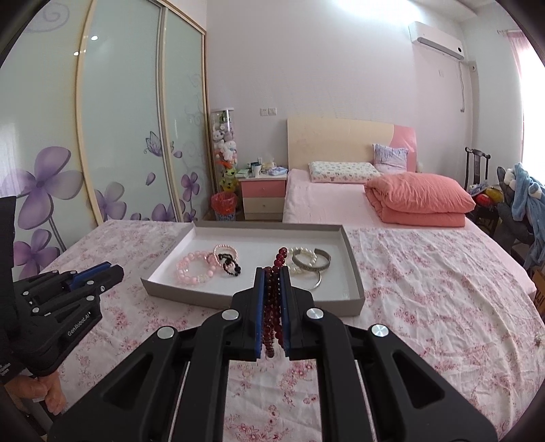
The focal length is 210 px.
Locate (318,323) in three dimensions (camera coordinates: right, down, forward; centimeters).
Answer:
(1.6, 3.6, 6.6)

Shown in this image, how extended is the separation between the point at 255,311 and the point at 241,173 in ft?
6.934

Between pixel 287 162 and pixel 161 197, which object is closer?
pixel 161 197

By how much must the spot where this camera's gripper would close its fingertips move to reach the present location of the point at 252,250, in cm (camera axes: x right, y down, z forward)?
(-3.9, 2.0, 26.6)

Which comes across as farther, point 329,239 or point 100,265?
point 329,239

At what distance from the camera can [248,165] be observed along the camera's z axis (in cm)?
225.2

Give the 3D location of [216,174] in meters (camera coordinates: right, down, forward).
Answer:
(-0.627, -0.527, 2.279)

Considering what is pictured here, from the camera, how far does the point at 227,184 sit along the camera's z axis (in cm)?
216.8

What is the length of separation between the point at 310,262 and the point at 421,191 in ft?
3.432

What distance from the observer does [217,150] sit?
206.8cm

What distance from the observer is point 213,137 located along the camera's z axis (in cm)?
200.2

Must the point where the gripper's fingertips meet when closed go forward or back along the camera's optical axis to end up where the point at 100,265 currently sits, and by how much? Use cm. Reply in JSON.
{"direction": "forward", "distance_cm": 2.5}

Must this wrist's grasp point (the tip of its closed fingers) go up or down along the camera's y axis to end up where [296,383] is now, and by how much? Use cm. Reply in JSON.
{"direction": "down", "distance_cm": 13.0}

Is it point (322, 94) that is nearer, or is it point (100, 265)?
point (100, 265)

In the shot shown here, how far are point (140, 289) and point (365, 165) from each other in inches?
81.60

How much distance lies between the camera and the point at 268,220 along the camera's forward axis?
2146 millimetres

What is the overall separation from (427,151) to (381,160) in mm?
795

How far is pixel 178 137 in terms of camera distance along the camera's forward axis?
1.584m

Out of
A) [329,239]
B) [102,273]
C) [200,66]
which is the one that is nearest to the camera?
[102,273]

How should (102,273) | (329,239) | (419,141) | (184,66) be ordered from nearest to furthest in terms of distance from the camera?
(102,273)
(329,239)
(184,66)
(419,141)

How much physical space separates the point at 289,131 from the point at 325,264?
1959mm

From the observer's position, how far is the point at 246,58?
1.761 meters

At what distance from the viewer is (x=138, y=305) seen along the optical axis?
0.855 ft

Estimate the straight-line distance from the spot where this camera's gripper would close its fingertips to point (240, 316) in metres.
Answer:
0.059

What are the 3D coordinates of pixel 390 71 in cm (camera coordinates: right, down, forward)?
(132.0, -165.8, 161.2)

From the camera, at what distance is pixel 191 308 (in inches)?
10.48

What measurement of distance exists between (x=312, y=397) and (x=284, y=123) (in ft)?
7.372
